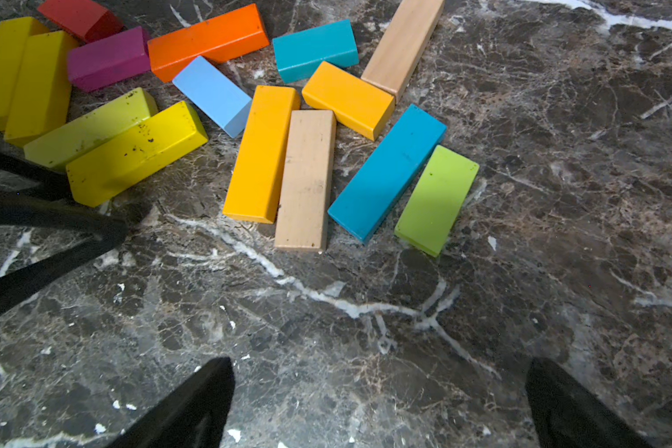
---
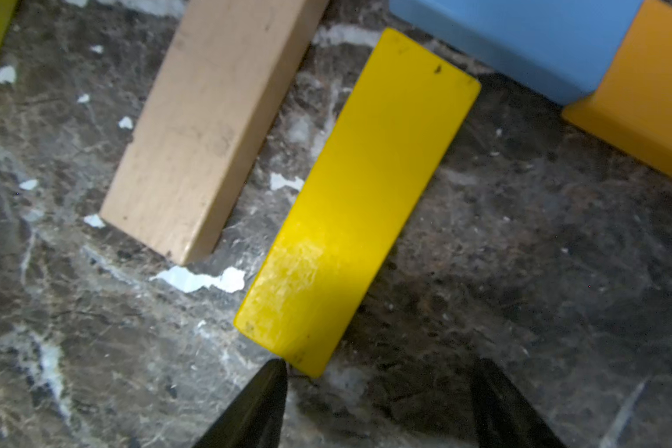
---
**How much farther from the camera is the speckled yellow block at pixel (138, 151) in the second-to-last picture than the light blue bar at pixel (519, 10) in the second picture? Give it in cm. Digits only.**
13.0

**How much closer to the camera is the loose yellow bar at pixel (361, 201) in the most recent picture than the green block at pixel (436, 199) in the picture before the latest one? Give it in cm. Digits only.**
10.0

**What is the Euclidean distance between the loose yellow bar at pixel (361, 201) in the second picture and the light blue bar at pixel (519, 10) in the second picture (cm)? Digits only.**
6.2

